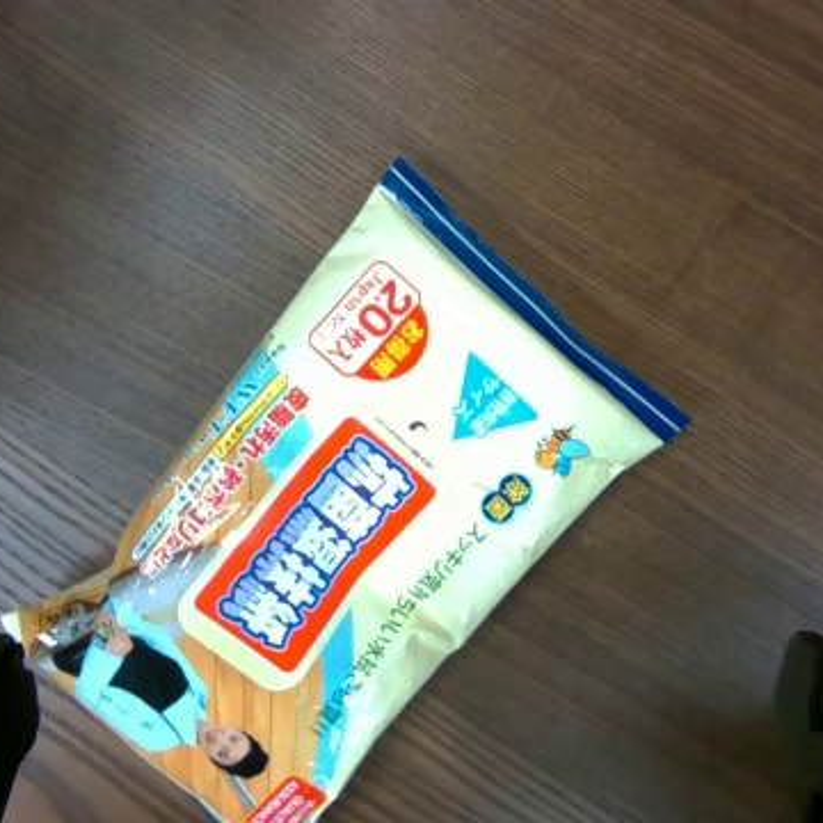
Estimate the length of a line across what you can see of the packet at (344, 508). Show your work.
Physical span ≈ 20.9 cm
Opposite edges: (130, 744), (538, 296)
Span in pixels = sqrt((538 - 130)^2 + (744 - 296)^2) = 606 px
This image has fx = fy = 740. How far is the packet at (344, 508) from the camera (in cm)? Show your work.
Distance from the camera = focal length * physical span / span in pixels = 740 * 20.9 / 606 = 25.5 cm
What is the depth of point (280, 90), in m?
0.270
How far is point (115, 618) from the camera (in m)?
0.247
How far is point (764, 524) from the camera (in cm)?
28.3
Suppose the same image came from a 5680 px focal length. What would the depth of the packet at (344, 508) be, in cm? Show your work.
Distance from the camera = focal length * physical span / span in pixels = 5680 * 20.9 / 606 = 195.9 cm
